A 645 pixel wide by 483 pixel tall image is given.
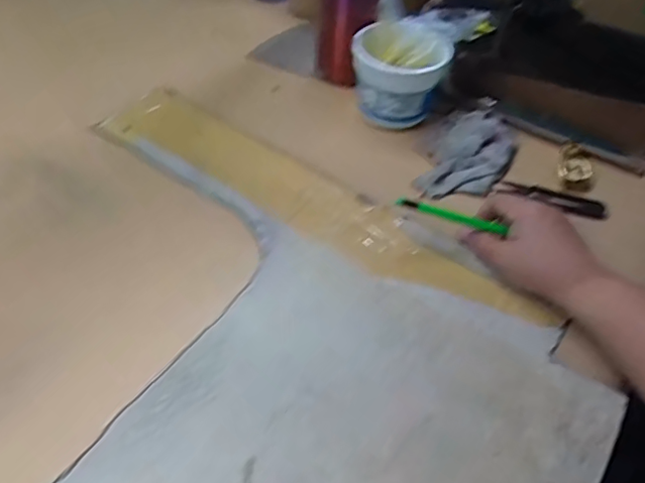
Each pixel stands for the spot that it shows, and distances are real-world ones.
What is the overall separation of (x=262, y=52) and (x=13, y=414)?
463mm

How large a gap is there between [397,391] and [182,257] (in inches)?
7.72

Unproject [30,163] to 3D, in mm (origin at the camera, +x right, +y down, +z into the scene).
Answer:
(-267, -71, 530)

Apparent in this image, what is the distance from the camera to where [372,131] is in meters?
0.578

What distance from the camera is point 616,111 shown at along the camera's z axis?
54.8 cm

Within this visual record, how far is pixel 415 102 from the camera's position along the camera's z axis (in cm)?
56.0

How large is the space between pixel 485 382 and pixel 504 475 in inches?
2.42

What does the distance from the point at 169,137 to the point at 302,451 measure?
0.335 m

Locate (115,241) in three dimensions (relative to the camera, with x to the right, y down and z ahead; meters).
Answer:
(-0.165, 0.000, 0.461)

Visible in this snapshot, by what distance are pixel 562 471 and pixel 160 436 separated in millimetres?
253

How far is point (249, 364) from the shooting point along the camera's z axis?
0.404m

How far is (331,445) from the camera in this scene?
1.210 ft

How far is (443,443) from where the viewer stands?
372 millimetres

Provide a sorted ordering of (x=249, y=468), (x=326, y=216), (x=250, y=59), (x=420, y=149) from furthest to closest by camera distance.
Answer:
1. (x=250, y=59)
2. (x=420, y=149)
3. (x=326, y=216)
4. (x=249, y=468)

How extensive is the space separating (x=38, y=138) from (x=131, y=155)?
0.096 meters

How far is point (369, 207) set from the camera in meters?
0.510

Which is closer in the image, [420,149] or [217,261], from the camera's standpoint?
[217,261]

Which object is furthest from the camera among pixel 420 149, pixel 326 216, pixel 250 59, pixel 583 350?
pixel 250 59

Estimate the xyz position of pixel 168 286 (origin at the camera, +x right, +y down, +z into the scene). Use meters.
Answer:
(-0.117, 0.034, 0.436)

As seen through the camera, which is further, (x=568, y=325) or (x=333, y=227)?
(x=333, y=227)

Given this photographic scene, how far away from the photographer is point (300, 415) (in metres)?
0.379

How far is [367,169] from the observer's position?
54.6cm

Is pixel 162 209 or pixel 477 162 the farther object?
pixel 477 162
